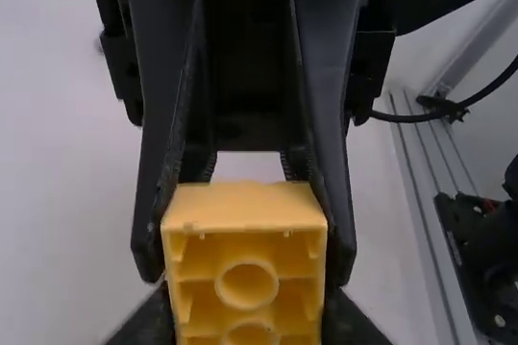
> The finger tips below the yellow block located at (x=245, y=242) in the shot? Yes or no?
yes
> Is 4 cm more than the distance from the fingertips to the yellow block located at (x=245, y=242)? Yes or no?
yes
